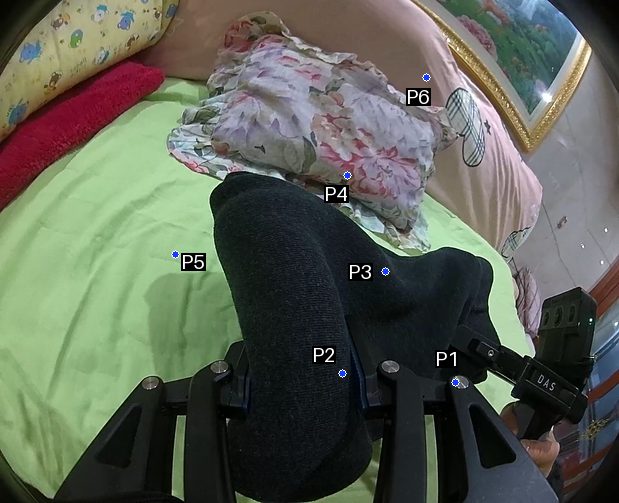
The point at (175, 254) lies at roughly 18.8 cm from the camera.
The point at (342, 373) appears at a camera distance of 7.9 cm.
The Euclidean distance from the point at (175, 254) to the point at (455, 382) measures 21.2 cm.
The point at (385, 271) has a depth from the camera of 13.9 cm.
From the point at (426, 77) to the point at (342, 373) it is 48.1 cm.
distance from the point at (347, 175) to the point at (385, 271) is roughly 22.1 cm
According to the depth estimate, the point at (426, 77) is 29.8 cm from the camera.
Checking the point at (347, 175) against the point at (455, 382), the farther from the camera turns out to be the point at (347, 175).
